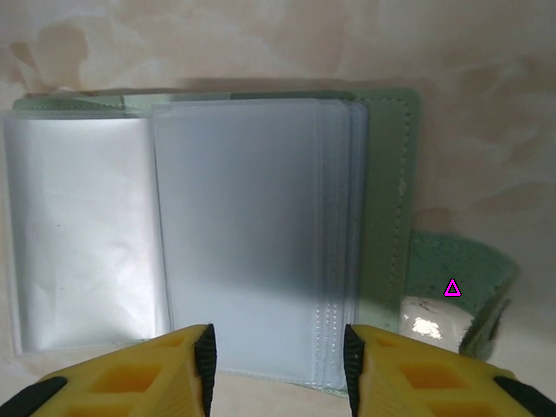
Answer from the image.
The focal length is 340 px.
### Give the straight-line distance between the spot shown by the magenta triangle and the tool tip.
5.6 cm

